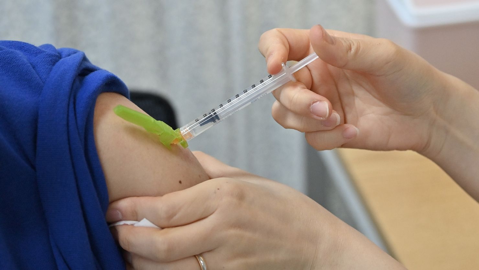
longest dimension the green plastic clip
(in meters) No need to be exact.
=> around 0.05 m
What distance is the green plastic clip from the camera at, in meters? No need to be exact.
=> around 0.40 m
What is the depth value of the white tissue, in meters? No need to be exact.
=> around 0.39 m
